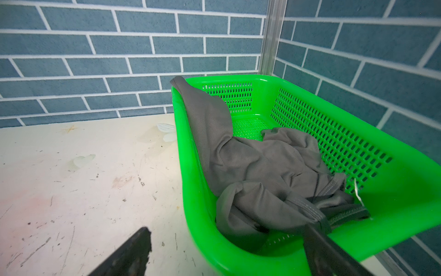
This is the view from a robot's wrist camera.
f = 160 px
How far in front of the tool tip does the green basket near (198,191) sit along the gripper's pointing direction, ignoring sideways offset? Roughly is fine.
Approx. 4 cm.
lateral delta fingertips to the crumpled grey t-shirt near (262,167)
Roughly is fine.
Right 6 cm.
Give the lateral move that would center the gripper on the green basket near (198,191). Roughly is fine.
Left 2 cm.
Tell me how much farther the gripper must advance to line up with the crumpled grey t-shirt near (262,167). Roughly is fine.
Approx. 14 cm.
